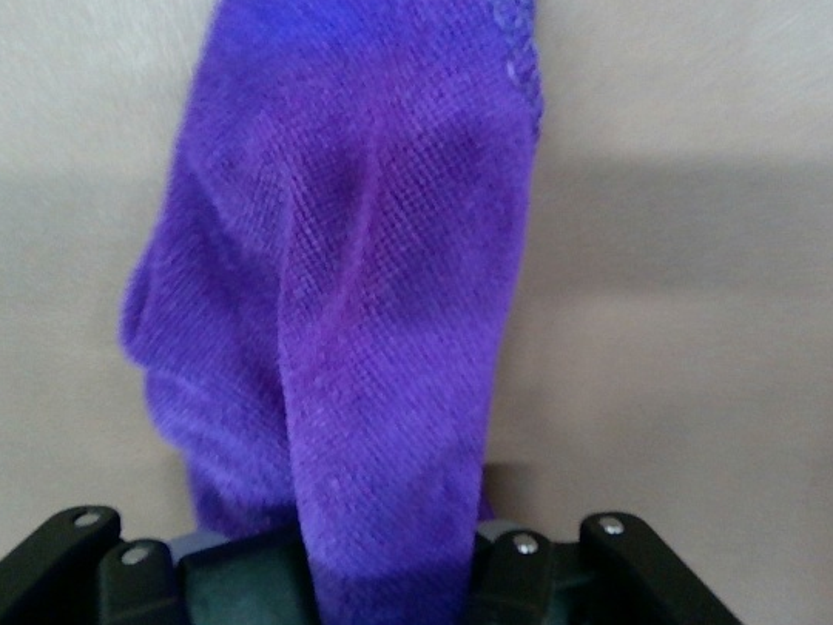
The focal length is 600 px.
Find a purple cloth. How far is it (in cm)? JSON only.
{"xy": [324, 278], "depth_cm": 11.1}
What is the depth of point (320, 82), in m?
0.11
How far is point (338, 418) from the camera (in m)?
0.11
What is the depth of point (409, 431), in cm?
10.7
